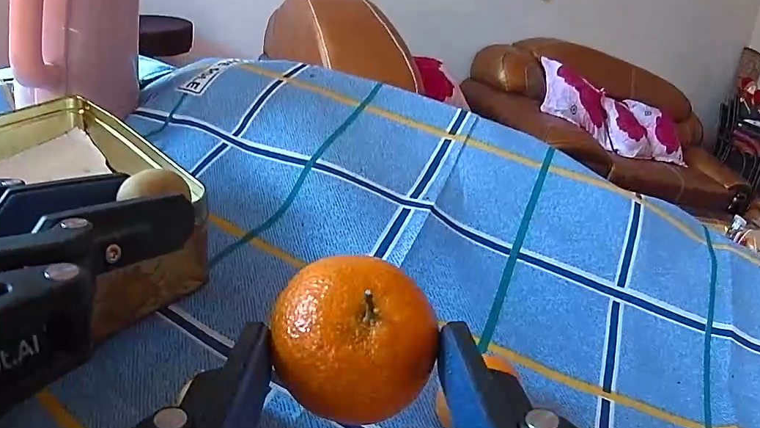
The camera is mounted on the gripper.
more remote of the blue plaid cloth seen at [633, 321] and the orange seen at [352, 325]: the blue plaid cloth
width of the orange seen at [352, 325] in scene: 0.04 m
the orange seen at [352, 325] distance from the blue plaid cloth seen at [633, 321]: 0.23 m
